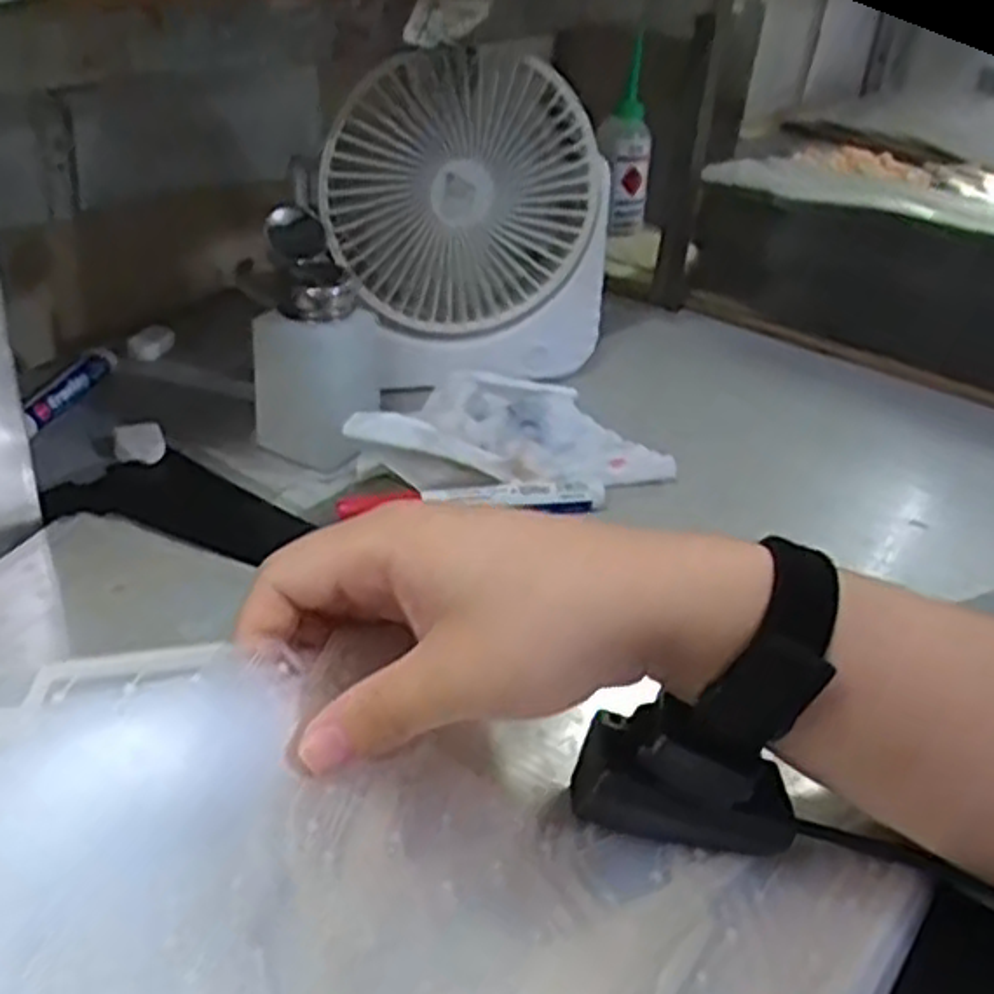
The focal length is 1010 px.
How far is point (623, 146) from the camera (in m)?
0.85
